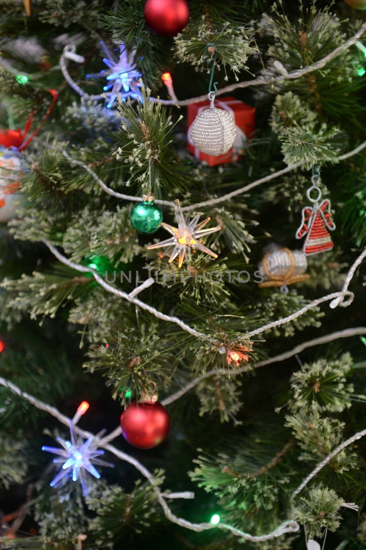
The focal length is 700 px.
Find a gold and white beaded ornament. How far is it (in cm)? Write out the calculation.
Location: (213, 130)
Edge pixels: (212, 91), (214, 156)
Span in pixels = √((214 - 212)² + (156 - 91)²) = 65 px
Real span ≈ 5.6 cm
Distance from the camera = focal length × real span / span in pixels = 700 × 5.6 / 65 = 60.3 cm
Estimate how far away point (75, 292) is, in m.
0.708
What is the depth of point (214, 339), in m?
0.621
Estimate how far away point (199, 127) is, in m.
0.607
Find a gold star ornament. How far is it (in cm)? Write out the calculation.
Location: (186, 236)
Edge pixels: (149, 250), (219, 225)
Span in pixels = √((219 - 149)² + (250 - 225)²) = 74 px
Real span ≈ 6.7 cm
Distance from the camera = focal length × real span / span in pixels = 700 × 6.7 / 74 = 63.4 cm
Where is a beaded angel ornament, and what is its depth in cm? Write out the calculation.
Location: (316, 222)
Edge pixels: (316, 174), (316, 253)
Span in pixels = 253 - 174 = 79 px
Real span ≈ 7.6 cm
Distance from the camera = focal length × real span / span in pixels = 700 × 7.6 / 79 = 67.3 cm
